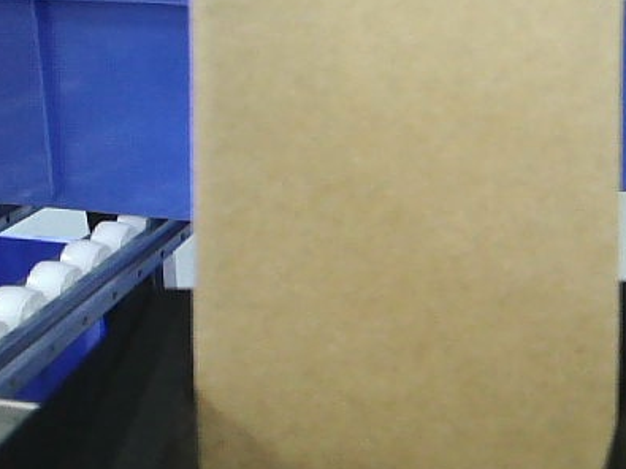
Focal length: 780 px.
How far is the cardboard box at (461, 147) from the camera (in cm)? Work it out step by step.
Actual size: about 4.5 cm
Edge pixels: (194, 147), (620, 147)
Size in the image = 620 - 194 = 426 px
Distance = focal length * actual size / size in the image = 780 * 4.5 / 426 = 8.2 cm
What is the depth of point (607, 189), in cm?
8.2
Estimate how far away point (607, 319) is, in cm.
8.4
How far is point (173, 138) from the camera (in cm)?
55.5
